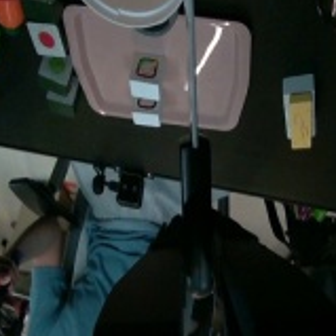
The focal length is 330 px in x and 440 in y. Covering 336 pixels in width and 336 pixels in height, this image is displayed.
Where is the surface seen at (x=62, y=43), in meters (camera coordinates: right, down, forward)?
(-0.126, -0.112, 0.408)

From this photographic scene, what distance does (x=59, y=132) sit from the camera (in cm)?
58.2

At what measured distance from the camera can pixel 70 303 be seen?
100.3 cm

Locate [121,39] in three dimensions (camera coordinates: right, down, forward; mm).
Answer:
(-57, -118, 415)

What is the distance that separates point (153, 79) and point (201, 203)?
291mm

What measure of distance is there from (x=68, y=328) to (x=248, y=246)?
982 millimetres

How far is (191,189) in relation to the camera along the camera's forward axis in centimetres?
12.7

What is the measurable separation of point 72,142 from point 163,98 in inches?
8.29

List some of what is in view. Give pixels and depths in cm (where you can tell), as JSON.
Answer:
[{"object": "person", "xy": [100, 282], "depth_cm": 100.1}, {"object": "cleaver", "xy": [191, 28]}]

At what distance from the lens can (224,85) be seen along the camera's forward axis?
1.433 feet

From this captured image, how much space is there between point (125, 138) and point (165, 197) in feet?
1.17

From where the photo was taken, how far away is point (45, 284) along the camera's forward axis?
3.245 ft

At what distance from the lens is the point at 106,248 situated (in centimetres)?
102.0

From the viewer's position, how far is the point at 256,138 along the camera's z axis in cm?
50.8

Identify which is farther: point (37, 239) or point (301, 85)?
point (37, 239)

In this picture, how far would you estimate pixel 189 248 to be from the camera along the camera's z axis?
12.4cm

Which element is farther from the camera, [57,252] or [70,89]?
[57,252]

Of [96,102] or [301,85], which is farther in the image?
[96,102]
